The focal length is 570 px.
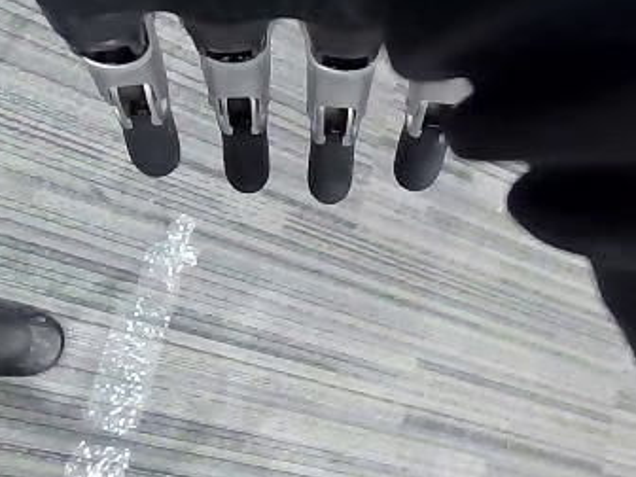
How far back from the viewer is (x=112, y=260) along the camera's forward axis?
56.5cm

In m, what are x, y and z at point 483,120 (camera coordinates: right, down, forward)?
(0.021, -0.015, 0.074)

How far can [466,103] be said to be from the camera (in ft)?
0.257

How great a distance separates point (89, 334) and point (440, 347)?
1.345 ft

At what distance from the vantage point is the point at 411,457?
699mm

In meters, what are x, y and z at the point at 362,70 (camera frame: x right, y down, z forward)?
(0.011, -0.043, 0.149)

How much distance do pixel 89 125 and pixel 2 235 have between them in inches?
5.22

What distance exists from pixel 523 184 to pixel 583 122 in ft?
0.063

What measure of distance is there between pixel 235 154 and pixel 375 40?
7.9 cm

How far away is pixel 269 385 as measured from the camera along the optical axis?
0.628 metres

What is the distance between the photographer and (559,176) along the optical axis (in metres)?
0.074

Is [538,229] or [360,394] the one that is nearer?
[538,229]

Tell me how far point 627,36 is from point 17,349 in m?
0.533

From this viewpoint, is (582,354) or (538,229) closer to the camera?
(538,229)

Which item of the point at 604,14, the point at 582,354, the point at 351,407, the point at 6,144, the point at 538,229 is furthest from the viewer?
the point at 582,354

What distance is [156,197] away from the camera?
580 millimetres

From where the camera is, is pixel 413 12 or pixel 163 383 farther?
pixel 163 383

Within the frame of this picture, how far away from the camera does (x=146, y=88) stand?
0.139 m

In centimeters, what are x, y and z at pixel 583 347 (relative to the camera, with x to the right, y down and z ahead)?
(37.1, 15.3, 80.9)

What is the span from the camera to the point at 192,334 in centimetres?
59.5

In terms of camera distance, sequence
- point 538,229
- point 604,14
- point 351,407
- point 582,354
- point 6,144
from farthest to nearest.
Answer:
point 582,354 > point 351,407 > point 6,144 > point 538,229 > point 604,14

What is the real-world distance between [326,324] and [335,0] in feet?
1.924

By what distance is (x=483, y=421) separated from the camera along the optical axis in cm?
74.2
